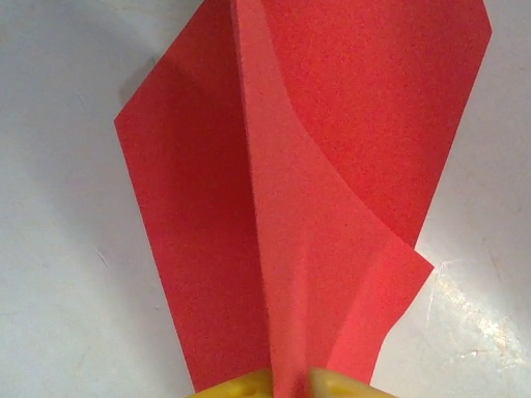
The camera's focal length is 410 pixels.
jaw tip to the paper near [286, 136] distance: 3.0 inches
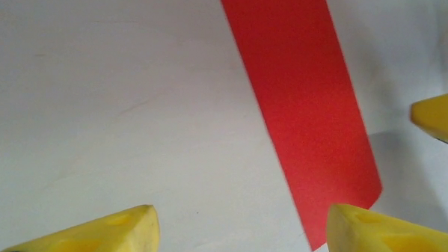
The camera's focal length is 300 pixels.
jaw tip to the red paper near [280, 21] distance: 6.4 inches
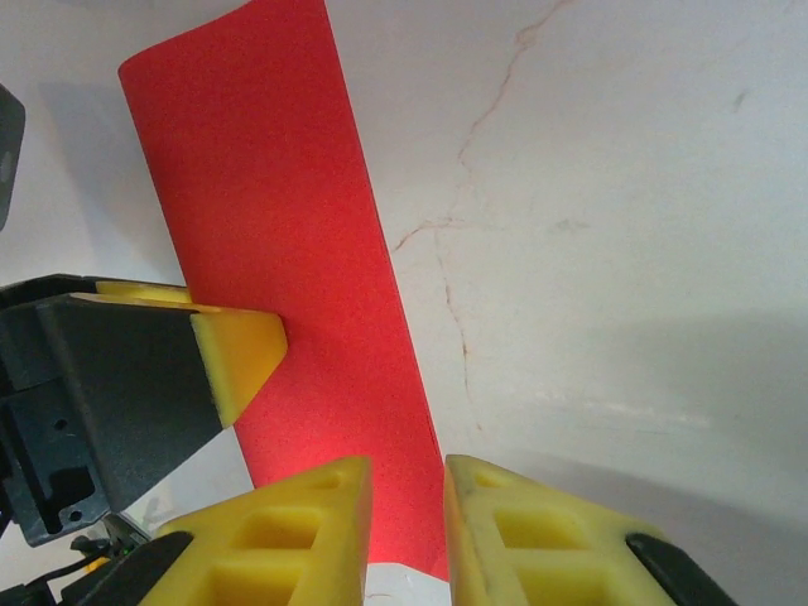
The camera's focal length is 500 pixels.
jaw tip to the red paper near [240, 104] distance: 5.5 inches
